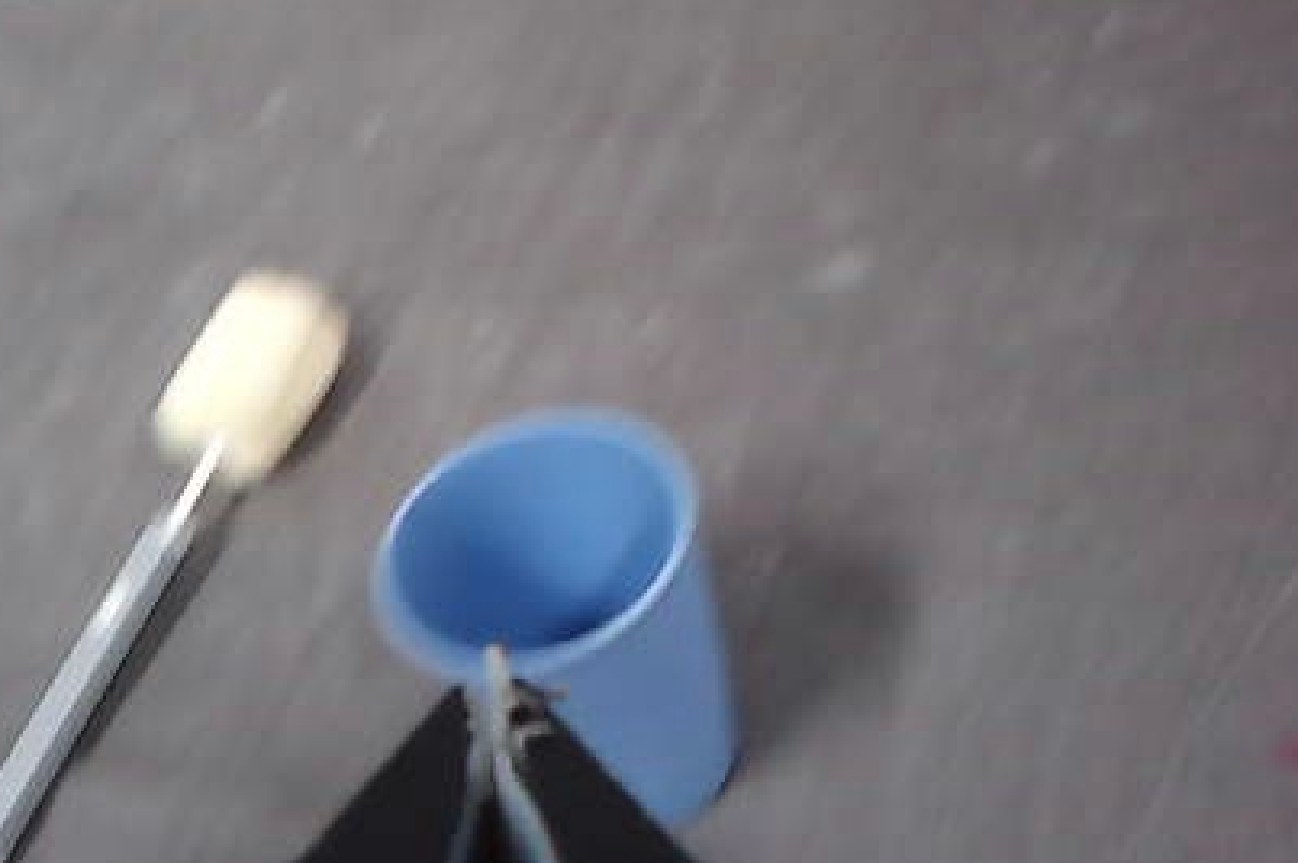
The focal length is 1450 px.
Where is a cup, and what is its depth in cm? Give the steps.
Position in the image: (542, 542)
Edges: (426, 477), (727, 669)
Apparent size = sqrt((727 - 426)^2 + (669 - 477)^2) = 357 px
True size: about 9.6 cm
Distance = focal length * true size / apparent size = 1450 * 9.6 / 357 = 39.0 cm
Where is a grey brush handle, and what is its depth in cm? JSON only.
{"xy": [11, 800], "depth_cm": 50.2}
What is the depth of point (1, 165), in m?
0.831
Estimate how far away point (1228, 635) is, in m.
0.397
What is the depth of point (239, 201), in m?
0.718
